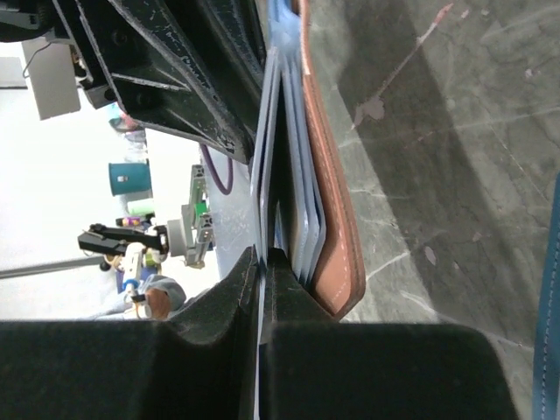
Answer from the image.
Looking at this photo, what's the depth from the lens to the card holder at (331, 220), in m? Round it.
Approximately 0.12 m.

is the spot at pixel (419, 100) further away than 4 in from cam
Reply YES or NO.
YES

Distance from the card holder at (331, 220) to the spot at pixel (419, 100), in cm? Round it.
About 8 cm apart.

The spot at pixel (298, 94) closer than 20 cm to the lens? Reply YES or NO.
YES

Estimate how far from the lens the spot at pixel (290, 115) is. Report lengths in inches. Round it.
Roughly 5 in from the viewpoint.

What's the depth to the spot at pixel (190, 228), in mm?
Somewhere near 1064 mm.

